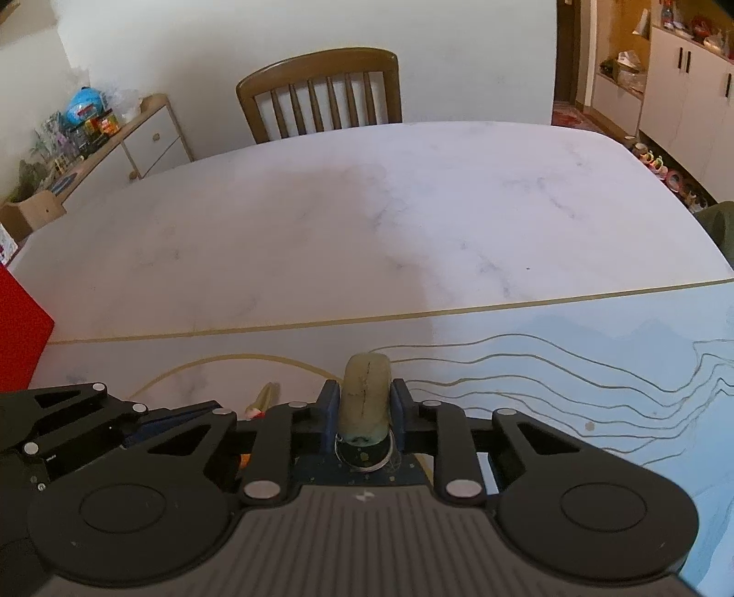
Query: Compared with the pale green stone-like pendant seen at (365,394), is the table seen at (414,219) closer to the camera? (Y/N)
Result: N
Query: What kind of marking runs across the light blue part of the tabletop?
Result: Wavy gold lines
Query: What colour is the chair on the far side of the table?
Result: The chair is brown.
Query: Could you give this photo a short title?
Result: Gripper holding a pale green piece
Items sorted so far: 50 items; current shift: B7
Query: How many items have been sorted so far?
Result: So far, 50 items have been sorted.
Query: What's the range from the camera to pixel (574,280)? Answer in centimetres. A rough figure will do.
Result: 21
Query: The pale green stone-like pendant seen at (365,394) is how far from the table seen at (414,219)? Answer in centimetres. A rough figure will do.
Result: 17
